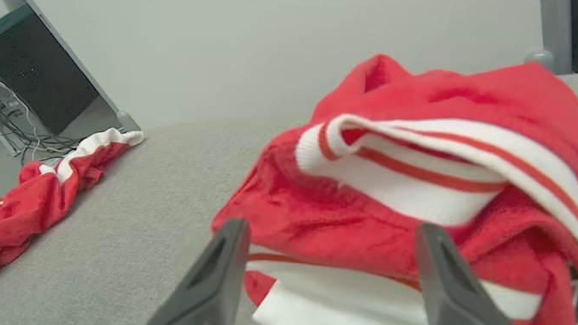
Depth estimate for the spot at pixel (562, 204), please. In centimetres, please. Answer in a sentence. I'd say 11.4 cm.
What's the distance from my viewpoint to the spot at pixel (372, 156) in centimetres? Tell me briefly. Roughly 11.8 cm from the viewpoint.
Distance of the spot at pixel (447, 241) from the lens in centimetres? Tell me briefly. About 9.1 cm.
Kindly provide the distance between the spot at pixel (452, 197) and the spot at pixel (562, 204). In centimetres, please. Tell me briefly. 3.4 cm or so.
